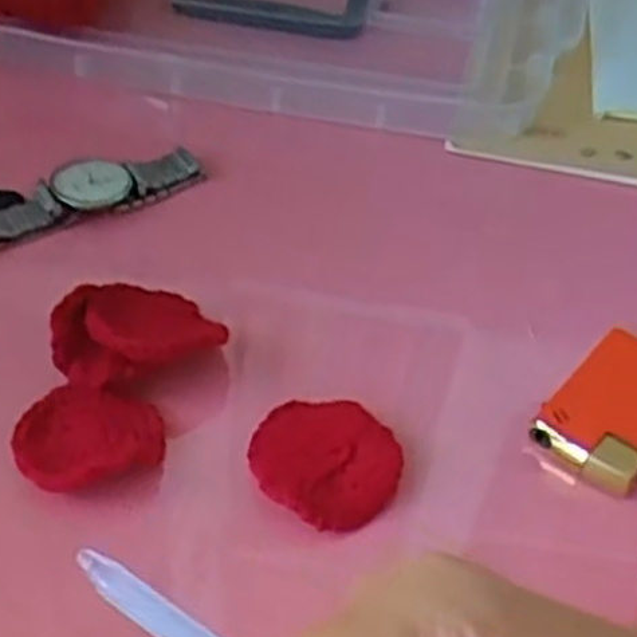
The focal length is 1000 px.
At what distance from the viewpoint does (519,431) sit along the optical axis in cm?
94.4

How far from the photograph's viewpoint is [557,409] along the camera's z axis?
0.34 metres

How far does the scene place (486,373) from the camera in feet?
2.97

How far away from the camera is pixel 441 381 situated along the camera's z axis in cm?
91.8

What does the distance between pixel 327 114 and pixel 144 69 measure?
86mm

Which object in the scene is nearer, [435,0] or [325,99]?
[325,99]

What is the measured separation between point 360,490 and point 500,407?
0.63 meters

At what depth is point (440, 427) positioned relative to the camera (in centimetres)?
93.7

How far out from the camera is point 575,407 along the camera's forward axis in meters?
0.34

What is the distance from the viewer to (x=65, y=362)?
1.119ft

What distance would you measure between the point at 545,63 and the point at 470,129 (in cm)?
6.3

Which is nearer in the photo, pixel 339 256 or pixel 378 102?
pixel 378 102

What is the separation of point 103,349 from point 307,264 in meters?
0.51

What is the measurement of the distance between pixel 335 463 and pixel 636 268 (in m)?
0.56

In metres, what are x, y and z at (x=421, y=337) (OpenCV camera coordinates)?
(0.088, 0.017, 0.867)

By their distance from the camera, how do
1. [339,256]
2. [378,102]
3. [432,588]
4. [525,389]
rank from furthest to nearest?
[525,389]
[339,256]
[378,102]
[432,588]

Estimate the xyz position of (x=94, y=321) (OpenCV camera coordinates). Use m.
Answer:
(-0.077, 0.001, 0.343)

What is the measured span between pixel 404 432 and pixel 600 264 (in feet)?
0.78

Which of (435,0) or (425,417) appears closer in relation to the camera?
(435,0)

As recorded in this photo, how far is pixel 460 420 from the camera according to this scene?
94.0 centimetres

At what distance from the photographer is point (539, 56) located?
1.583ft

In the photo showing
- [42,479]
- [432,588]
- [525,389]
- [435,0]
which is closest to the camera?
[432,588]

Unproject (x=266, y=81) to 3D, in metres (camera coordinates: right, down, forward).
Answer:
(-0.024, -0.106, 0.457)
